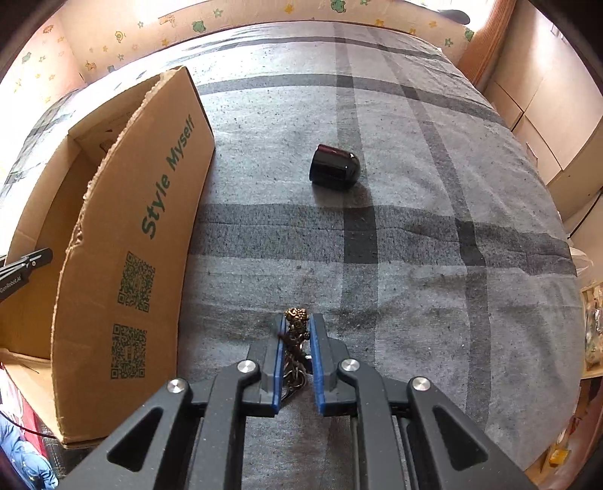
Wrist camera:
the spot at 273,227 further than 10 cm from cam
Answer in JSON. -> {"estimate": true}
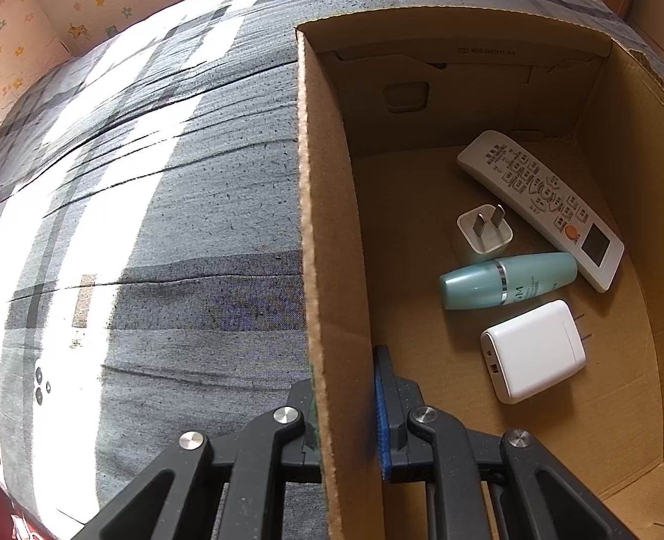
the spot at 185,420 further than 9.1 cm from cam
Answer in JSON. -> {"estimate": true}
